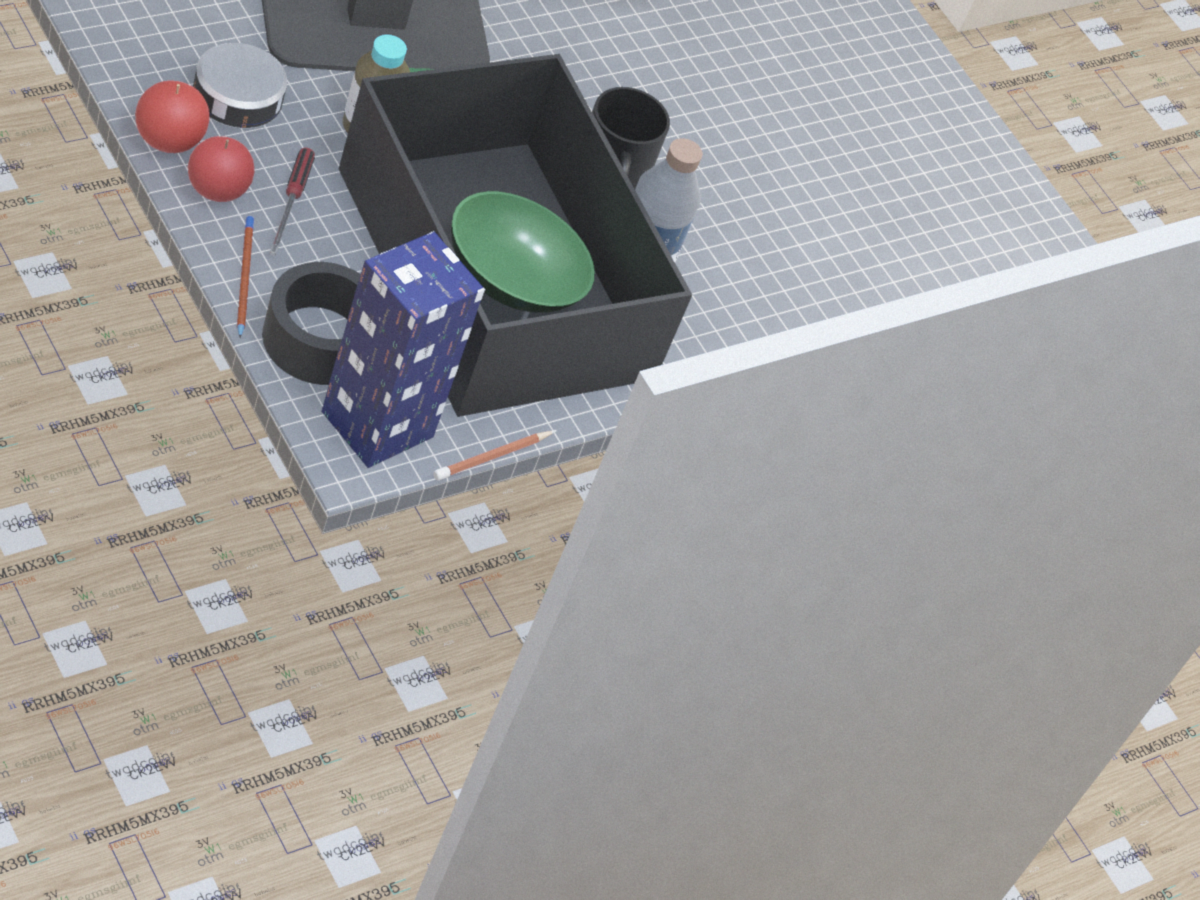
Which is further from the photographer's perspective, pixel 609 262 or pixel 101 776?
pixel 101 776

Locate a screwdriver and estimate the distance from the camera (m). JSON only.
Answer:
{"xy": [294, 190], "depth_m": 2.447}

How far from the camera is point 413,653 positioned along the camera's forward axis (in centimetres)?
326.3

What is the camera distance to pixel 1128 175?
4155 millimetres

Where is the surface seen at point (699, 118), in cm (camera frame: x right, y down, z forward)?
(9.9, -33.1, 266.7)

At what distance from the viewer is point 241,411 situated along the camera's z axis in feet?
11.227

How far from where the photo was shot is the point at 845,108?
2733 mm

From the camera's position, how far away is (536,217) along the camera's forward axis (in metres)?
2.479

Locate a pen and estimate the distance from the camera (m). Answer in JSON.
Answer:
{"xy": [245, 275], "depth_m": 2.377}

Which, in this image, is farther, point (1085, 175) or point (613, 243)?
point (1085, 175)

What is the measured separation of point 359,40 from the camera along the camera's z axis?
2594mm

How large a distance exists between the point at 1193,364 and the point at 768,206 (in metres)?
0.598

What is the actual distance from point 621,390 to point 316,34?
484 mm

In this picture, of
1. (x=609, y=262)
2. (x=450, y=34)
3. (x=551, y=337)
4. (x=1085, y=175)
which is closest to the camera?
(x=551, y=337)

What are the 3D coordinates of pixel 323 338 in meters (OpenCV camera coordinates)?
(-0.238, -0.096, 2.302)

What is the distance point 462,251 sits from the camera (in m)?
2.379

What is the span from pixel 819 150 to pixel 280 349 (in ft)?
2.146

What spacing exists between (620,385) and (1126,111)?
6.759ft

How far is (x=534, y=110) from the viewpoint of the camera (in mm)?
2538
